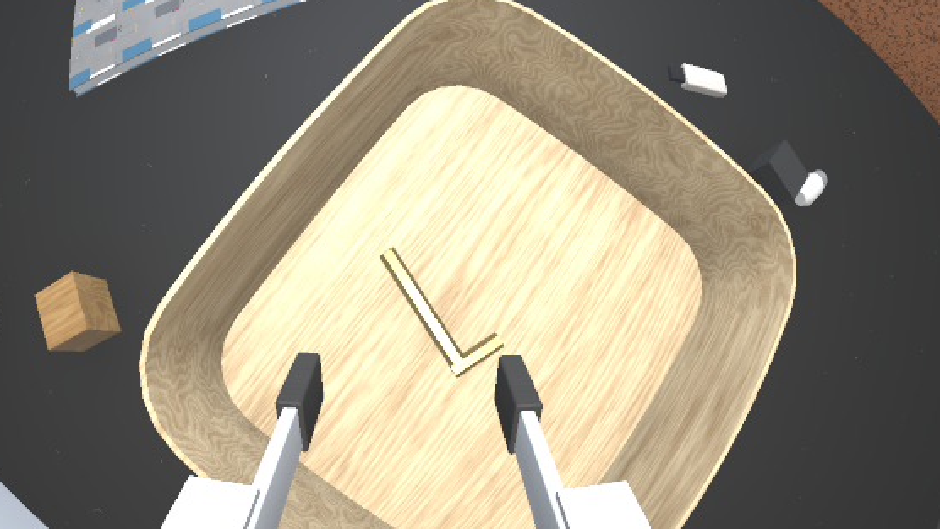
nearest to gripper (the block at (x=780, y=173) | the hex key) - the hex key
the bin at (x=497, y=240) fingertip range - 143 millimetres
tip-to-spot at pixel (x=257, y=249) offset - 71 millimetres to the left, 8 millimetres up, 92 millimetres forward
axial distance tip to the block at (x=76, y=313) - 79 millimetres
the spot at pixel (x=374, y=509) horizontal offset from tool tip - 19 millimetres to the left
